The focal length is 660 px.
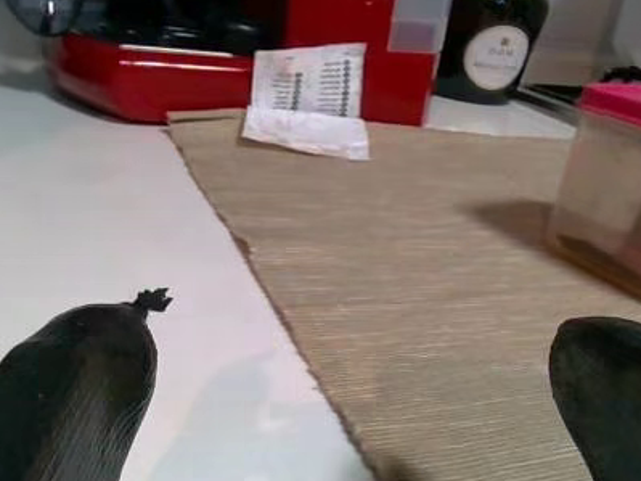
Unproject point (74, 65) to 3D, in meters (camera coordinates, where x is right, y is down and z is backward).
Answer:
(-0.145, -0.103, -0.385)

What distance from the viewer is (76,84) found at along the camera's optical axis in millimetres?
386

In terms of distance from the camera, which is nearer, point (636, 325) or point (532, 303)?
point (636, 325)

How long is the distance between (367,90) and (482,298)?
0.227m

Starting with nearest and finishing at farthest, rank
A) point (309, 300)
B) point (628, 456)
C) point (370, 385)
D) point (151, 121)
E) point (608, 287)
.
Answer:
1. point (628, 456)
2. point (370, 385)
3. point (309, 300)
4. point (608, 287)
5. point (151, 121)

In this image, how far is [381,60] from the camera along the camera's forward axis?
1.377 feet

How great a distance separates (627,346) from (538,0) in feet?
1.794

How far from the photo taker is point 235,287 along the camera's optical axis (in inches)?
8.47

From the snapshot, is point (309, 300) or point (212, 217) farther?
point (212, 217)

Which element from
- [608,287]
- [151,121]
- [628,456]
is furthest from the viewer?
[151,121]

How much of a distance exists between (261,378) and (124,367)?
88 mm

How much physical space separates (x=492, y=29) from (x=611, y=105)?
1.116 ft

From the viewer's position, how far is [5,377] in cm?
6.9

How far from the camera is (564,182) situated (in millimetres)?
267

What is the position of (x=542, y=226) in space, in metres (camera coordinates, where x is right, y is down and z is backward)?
(0.103, -0.007, -0.307)

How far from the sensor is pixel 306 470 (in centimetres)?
14.2

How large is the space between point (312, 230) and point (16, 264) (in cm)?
11.1

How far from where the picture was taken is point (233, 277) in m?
0.221

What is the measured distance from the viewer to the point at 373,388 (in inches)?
6.81

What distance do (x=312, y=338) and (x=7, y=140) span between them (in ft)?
0.727

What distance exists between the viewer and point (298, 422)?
0.514 ft

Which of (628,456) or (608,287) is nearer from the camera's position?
(628,456)

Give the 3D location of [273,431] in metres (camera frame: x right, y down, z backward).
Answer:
(-0.011, 0.045, -0.152)
